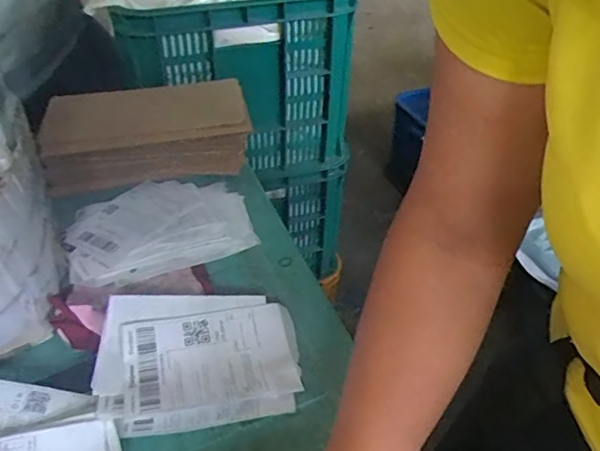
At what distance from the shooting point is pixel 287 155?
0.911m

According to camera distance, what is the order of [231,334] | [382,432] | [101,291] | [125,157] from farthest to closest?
[125,157]
[101,291]
[231,334]
[382,432]

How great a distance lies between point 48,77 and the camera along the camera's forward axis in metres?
0.894

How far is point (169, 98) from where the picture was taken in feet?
2.357

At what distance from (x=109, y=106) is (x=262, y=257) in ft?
0.986

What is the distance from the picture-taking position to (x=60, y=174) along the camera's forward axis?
649 mm

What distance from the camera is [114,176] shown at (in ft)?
2.214

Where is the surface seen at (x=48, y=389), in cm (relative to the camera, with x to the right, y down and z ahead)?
(-21.7, 14.1, 44.9)

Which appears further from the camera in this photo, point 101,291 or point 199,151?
point 199,151

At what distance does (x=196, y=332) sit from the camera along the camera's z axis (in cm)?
49.7

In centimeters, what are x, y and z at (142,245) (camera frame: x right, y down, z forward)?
(-17.5, 2.2, 58.1)

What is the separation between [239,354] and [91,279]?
190 mm

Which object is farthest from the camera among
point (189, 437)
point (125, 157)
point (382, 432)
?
point (125, 157)

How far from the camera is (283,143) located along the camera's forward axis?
0.892 metres

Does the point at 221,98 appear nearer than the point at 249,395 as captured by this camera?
No

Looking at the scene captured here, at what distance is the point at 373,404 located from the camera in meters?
0.334

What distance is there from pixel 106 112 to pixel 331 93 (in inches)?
14.10

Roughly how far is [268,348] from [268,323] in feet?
0.090

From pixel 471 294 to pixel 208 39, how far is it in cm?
56.5

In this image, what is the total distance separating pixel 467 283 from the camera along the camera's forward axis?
0.332 meters

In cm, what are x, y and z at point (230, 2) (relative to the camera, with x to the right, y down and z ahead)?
(-9.5, -30.2, 70.6)

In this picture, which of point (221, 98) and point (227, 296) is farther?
point (221, 98)

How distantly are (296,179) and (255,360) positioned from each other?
0.505m
